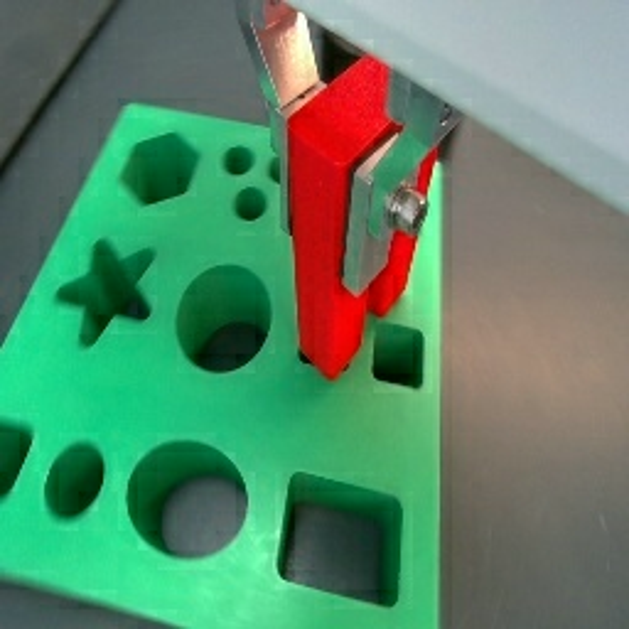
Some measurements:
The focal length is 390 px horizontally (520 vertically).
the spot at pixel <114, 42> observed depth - 392 mm
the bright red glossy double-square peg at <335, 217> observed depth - 124 mm
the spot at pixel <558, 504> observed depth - 224 mm
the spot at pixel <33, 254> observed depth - 287 mm
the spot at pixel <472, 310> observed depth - 276 mm
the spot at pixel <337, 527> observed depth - 215 mm
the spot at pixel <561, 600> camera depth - 205 mm
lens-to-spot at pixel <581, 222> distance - 312 mm
